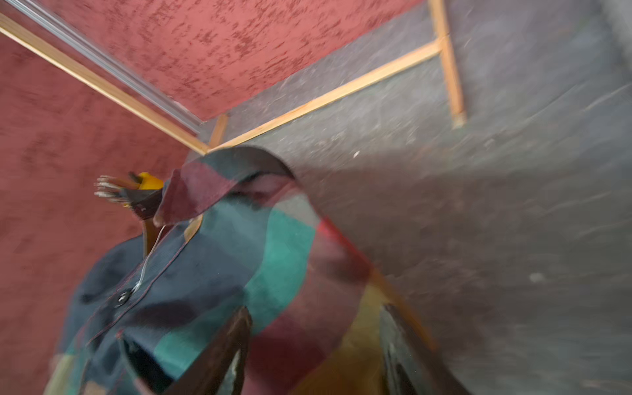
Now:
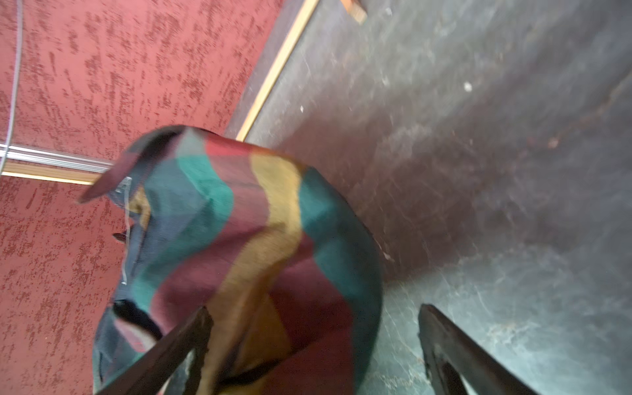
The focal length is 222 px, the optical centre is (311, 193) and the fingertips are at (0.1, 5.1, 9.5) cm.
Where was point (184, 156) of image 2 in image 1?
[286, 214]
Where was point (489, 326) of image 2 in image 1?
out of view
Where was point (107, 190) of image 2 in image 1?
[187, 216]
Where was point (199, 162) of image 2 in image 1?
[299, 231]
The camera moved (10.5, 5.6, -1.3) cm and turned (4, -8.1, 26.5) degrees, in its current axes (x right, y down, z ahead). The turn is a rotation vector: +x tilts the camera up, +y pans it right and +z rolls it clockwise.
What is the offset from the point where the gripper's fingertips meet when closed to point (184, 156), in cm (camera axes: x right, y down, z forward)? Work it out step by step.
Same point in image 1: (286, 214)
Lens distortion: small
Corrected for the turn = (286, 214) rotated by (-4, 8.1, -26.5) degrees = (332, 231)
Shift in x = 332 − 184 = 148 px
Pixels from centre = 332 − 311 = 21 px
Depth = (focal length × move right − pixels from centre × move ahead) / shift = (222 × 10.5 − 21 × (-1.3)) / 148 = (2331 − (-27.3)) / 148 = 2358.3 / 148 = 15.9 cm
Right of the camera ≈ -9.1 cm
Down from the camera ≈ -2.4 cm
Offset = (right, down, depth) − fingertips = (-9.1, -2.4, 15.9) − (0.1, 5.1, 9.5) = (-9.2, -7.5, 6.4) cm
Is that point where the fingertips would close? no
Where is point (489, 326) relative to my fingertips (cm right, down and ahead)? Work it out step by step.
Same point in image 1: out of view, so can't triangulate
Depth by eye ≈ 13.7 cm
Right of the camera ≈ 11.0 cm
Down from the camera ≈ 7.7 cm
Offset = (right, down, depth) − fingertips = (11.0, 7.7, 13.7) − (0.1, 5.1, 9.5) = (10.9, 2.6, 4.2) cm
Is that point where the fingertips would close? no
